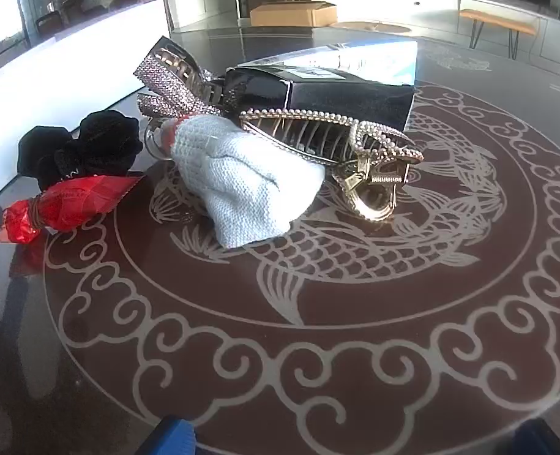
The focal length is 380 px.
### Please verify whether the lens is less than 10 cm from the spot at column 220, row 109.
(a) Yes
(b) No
b

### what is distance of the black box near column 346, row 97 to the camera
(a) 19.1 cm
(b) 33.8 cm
a

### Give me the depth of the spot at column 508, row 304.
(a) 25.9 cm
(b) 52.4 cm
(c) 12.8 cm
c

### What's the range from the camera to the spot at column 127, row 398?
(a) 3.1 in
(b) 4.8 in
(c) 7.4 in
b

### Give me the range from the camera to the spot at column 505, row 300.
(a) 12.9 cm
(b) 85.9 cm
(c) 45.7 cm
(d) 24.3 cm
a

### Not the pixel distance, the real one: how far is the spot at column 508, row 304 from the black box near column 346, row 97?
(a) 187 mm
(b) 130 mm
b

